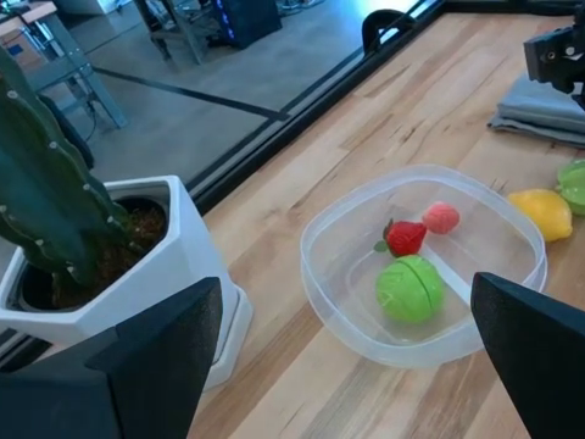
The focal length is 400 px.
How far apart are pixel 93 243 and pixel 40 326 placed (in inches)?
2.23

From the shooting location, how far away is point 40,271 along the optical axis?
0.283m

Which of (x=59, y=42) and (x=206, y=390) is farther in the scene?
(x=59, y=42)

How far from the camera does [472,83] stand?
0.535m

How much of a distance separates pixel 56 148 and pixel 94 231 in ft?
0.201

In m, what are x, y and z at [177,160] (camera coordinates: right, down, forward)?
(-0.727, -0.375, 2.536)

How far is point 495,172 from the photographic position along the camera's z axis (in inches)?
15.97

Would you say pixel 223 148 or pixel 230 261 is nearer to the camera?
pixel 230 261

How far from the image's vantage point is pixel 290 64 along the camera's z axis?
10.242 feet

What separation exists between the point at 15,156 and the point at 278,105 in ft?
8.514

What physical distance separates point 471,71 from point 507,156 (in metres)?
0.206

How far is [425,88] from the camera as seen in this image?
55.9cm

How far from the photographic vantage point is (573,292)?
0.963 ft

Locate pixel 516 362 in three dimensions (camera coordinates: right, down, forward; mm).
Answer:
(49, 32, 84)

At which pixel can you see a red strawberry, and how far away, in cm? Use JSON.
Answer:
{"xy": [405, 238], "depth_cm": 34.0}

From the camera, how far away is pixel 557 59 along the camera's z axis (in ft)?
0.909

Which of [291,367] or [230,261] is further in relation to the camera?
[230,261]

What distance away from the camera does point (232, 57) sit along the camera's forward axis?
3.582 metres
